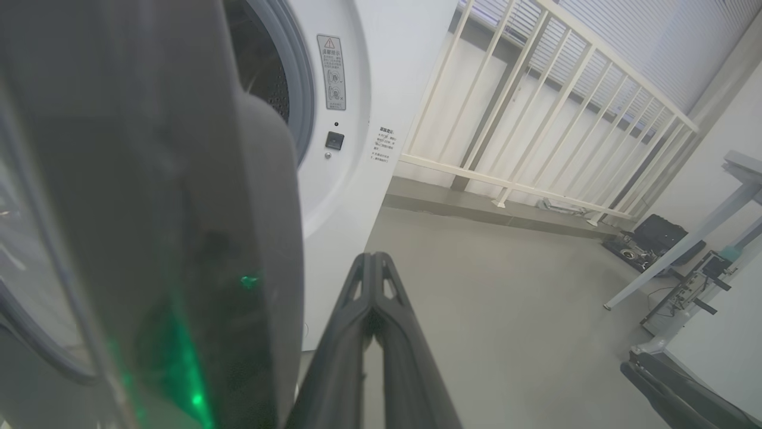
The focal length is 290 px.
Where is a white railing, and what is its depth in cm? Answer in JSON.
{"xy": [583, 170], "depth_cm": 172.2}
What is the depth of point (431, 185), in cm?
158.4
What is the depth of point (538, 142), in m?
1.477
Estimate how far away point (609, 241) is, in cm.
193.6
